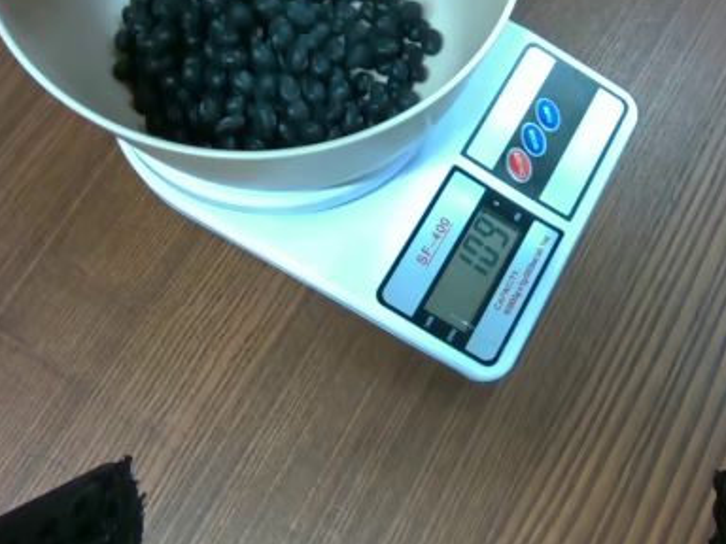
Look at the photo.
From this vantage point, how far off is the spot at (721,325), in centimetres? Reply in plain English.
The range from the camera to the spot at (721,325) is 26.0 centimetres.
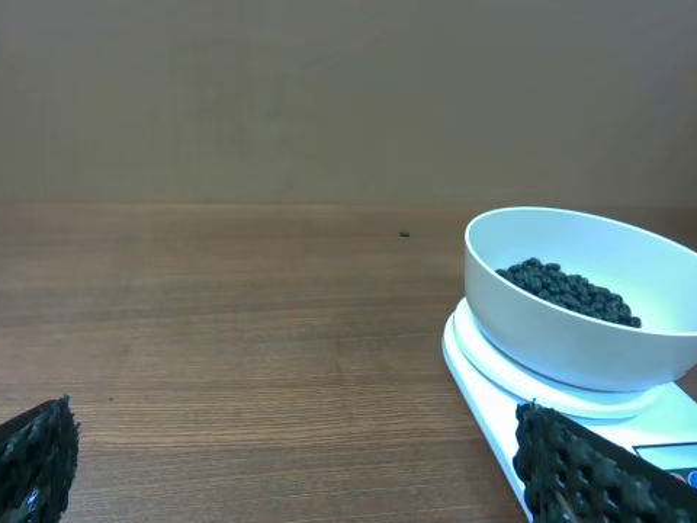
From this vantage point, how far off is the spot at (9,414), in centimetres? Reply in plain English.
The range from the camera to the spot at (9,414) is 28.5 centimetres.
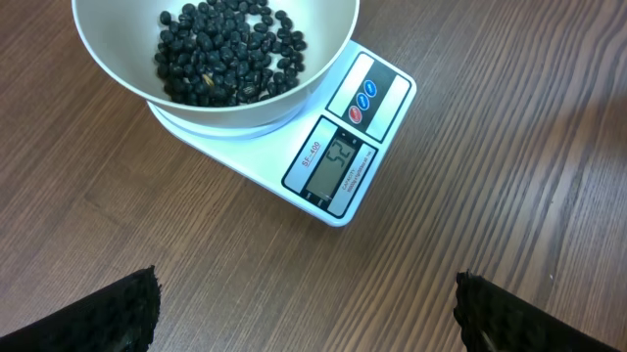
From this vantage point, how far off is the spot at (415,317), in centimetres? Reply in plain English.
The range from the camera to the spot at (415,317) is 25.1 centimetres.
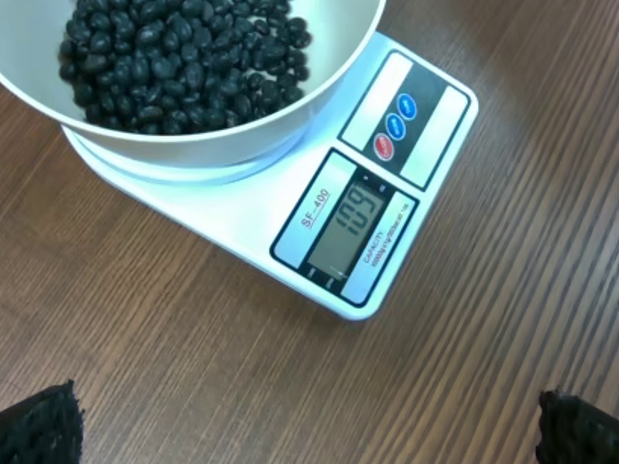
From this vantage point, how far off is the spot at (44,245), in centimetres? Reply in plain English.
The range from the camera to the spot at (44,245) is 26.2 centimetres.
